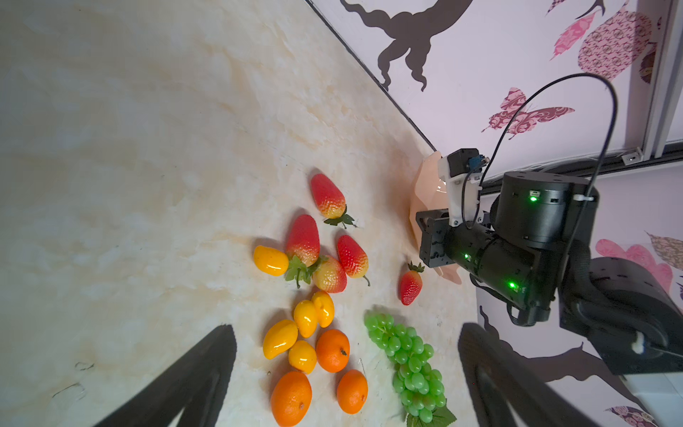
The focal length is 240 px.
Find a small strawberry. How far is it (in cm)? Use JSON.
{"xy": [328, 198], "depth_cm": 30.3}
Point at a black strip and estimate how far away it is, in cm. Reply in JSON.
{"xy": [580, 168], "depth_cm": 71.7}
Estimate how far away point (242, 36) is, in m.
0.279
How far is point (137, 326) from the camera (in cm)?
17.7
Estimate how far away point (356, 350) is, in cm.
33.7
